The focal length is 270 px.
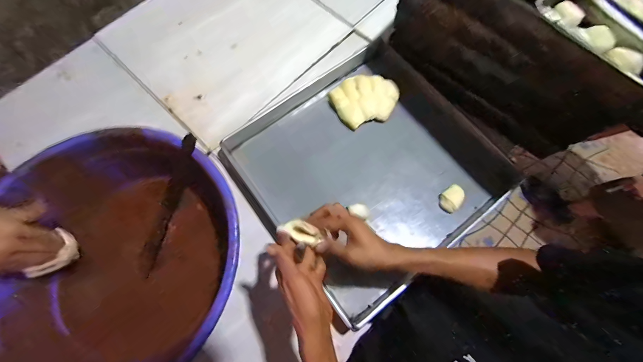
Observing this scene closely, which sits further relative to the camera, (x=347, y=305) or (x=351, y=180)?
(x=351, y=180)

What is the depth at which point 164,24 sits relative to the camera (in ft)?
2.477

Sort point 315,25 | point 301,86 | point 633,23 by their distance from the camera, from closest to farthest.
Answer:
point 633,23
point 301,86
point 315,25

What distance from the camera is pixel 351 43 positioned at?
735 millimetres

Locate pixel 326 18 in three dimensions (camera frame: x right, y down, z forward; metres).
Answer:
(0.015, -0.460, 0.768)

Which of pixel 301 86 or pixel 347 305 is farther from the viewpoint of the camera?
pixel 301 86

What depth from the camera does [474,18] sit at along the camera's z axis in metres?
0.481

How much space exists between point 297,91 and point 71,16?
929 mm

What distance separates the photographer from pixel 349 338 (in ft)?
1.662

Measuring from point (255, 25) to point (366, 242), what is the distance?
72.2 centimetres

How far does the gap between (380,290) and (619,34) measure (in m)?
0.560

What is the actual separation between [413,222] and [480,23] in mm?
385

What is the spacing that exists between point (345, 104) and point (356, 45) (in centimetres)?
20.1

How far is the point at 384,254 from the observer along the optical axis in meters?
0.401

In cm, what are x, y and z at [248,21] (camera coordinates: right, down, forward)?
(-21.3, -46.4, 79.2)

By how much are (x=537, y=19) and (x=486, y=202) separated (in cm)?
33.6

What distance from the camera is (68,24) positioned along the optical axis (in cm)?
96.3

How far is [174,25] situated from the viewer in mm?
757

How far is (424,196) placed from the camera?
1.933 ft

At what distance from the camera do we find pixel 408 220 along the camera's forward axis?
571mm

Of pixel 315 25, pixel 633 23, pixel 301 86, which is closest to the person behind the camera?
pixel 633 23

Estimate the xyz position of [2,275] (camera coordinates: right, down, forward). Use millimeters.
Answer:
(-504, 148, 429)
